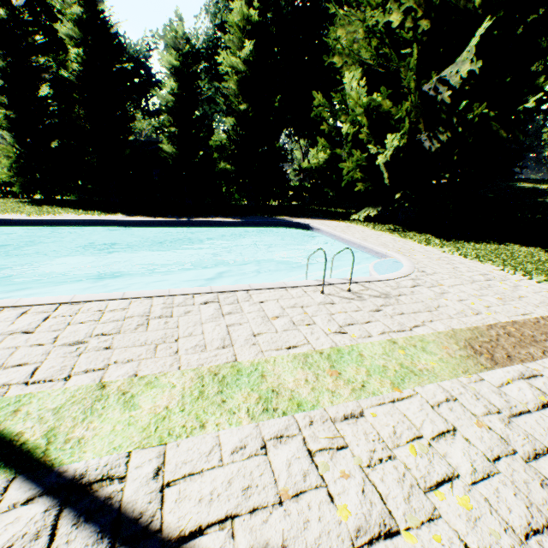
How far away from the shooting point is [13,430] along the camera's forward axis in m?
2.52

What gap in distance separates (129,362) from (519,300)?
7901 mm

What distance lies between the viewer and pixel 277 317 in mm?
4863

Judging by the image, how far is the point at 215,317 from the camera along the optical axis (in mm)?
4742

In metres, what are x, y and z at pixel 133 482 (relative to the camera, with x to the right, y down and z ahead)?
(-1.10, 1.63, 2.15)

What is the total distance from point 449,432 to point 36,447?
385cm

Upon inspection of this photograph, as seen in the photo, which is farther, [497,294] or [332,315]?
[497,294]

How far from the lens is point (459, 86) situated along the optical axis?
44.9 ft

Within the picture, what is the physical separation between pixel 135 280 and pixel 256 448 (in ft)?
39.6

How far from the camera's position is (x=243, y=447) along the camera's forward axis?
2477 millimetres

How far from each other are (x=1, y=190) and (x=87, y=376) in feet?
83.8

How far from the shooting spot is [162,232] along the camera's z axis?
14430 millimetres

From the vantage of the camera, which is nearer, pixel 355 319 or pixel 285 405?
pixel 285 405

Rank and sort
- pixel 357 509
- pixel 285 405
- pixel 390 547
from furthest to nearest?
pixel 285 405 > pixel 357 509 > pixel 390 547

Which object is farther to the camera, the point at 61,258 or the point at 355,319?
the point at 61,258

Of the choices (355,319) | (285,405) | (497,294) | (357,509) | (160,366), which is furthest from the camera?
(497,294)

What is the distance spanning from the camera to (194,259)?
15.4 metres

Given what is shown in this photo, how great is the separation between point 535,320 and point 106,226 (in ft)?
52.6

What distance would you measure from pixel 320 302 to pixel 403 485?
3503 mm

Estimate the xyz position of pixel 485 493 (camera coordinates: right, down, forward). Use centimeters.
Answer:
(171, 177, 221)

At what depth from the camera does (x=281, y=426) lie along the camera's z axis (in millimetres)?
2705

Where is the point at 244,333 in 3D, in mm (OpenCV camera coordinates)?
(-463, 932, 4293)

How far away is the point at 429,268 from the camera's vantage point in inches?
329
